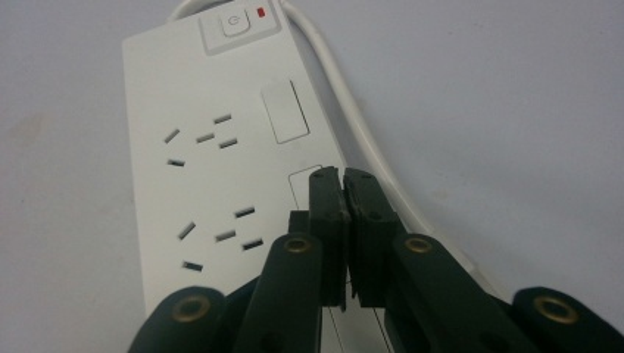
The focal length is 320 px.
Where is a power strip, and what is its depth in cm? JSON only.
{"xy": [233, 138], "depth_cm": 13.4}
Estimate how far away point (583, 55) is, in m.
0.154
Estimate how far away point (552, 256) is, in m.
0.123
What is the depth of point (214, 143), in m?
0.134
